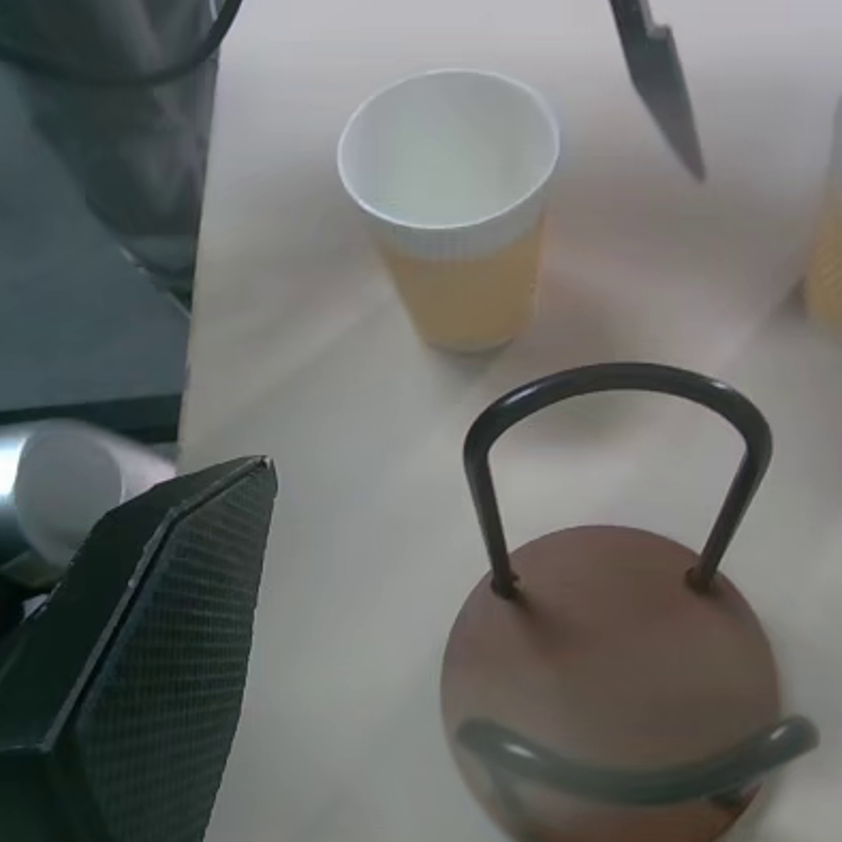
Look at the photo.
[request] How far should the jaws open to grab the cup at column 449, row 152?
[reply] 0.064 meters
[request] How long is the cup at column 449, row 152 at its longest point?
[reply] 0.094 meters
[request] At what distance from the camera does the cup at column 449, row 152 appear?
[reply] 0.301 meters
